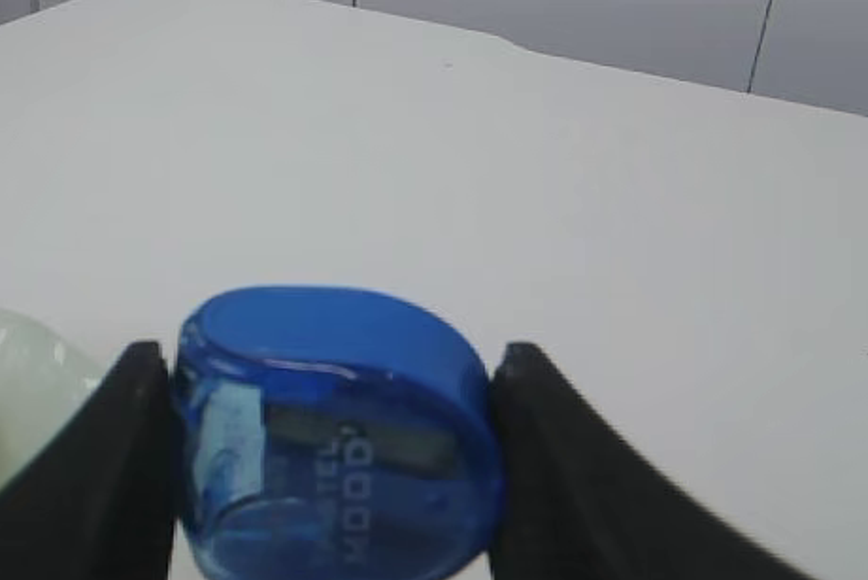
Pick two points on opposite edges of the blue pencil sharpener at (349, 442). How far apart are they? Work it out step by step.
Physical span: about 3.5 cm
Endpoints: (183, 452), (492, 434)
Span in pixels = sqrt((492 - 183)^2 + (452 - 434)^2) = 310 px
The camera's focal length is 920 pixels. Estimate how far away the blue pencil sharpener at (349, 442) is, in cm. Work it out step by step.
Distance = focal length * physical span / span in pixels = 920 * 3.5 / 310 = 10.4 cm
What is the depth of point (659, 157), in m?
0.658
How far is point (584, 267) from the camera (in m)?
0.531
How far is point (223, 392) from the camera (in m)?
0.103
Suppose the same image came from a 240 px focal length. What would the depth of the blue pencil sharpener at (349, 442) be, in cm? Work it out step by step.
Distance = focal length * physical span / span in pixels = 240 * 3.5 / 310 = 2.7 cm
